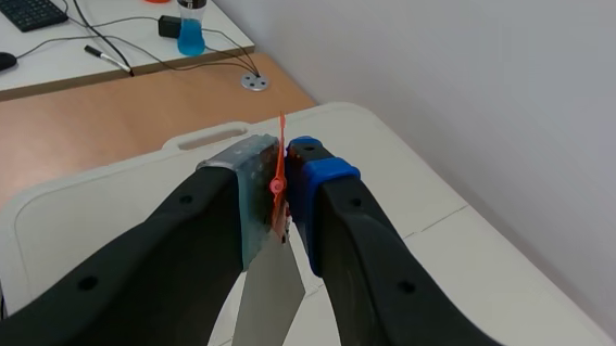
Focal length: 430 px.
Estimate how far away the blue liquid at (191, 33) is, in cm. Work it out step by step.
Real span ≈ 8.9 cm
Edges: (191, 20), (191, 55)
Apparent span = 55 − 20 = 35 px
Distance from the camera = focal length × real span / apparent span = 430 × 8.9 / 35 = 109.3 cm
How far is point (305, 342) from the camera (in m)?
0.437
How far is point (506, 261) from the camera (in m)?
0.570
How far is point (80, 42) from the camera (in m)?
1.027
